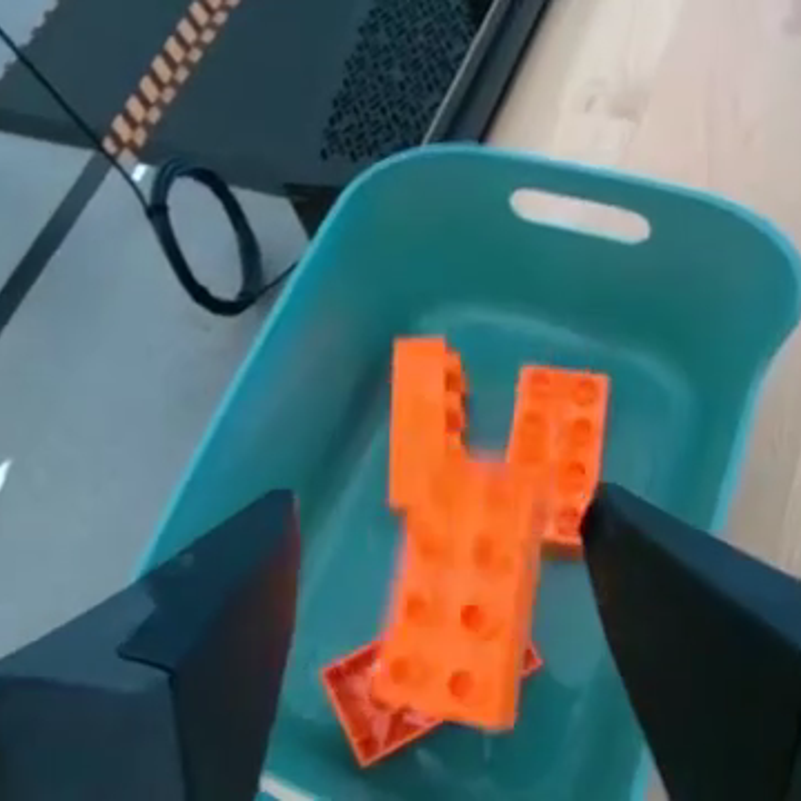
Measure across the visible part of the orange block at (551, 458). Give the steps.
Real size ≈ 3.0 cm
Opposite edges: (508, 452), (600, 465)
Size in the image = √((600 − 508)² + (465 − 452)²) = 93 px
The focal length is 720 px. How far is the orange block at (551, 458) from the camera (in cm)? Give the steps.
Depth = focal length × real size ÷ size in the image = 720 × 3.0 ÷ 93 = 23.2 cm
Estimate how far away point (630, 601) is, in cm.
9.1
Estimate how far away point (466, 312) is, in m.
0.29
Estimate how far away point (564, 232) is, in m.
0.24
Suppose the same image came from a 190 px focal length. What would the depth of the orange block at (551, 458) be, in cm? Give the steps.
Depth = focal length × real size ÷ size in the image = 190 × 3.0 ÷ 93 = 6.1 cm
